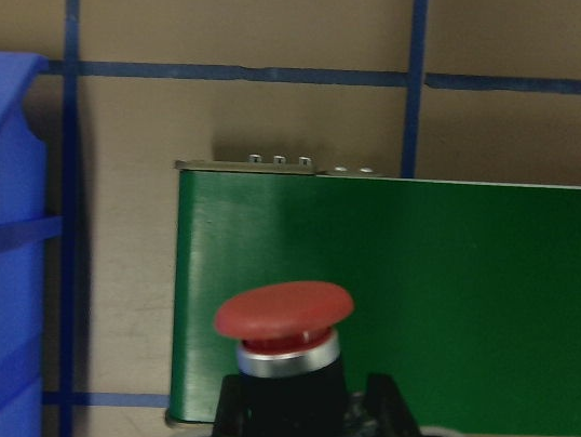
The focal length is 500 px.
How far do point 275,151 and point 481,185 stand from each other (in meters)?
0.138

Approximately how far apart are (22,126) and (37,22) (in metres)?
0.085

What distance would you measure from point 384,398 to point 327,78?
0.259 m

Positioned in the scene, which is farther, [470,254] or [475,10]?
[475,10]

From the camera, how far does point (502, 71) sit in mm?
353

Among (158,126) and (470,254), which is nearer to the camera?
(470,254)

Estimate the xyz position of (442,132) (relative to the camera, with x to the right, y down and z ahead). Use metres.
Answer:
(0.106, -0.060, 0.355)

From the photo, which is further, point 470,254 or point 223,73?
point 223,73

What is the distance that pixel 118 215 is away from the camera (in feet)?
1.163

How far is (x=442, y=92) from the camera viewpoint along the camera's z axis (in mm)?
353

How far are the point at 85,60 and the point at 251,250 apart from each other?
0.599 ft

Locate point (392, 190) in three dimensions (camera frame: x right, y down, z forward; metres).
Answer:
(0.059, -0.016, 0.290)

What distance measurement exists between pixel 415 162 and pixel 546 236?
0.100 metres

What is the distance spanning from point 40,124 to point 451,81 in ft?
0.948

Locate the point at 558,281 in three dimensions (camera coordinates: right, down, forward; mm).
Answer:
(158, 37, 299)

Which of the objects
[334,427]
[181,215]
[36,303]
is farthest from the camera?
[36,303]

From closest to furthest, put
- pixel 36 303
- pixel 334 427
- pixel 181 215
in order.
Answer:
pixel 334 427 → pixel 181 215 → pixel 36 303

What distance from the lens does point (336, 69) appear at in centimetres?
34.9

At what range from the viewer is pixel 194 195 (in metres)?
0.285

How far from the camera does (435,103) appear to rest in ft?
1.159

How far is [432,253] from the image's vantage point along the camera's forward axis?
29.5 centimetres

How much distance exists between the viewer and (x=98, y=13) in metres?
0.341

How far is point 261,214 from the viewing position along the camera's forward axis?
0.289 m
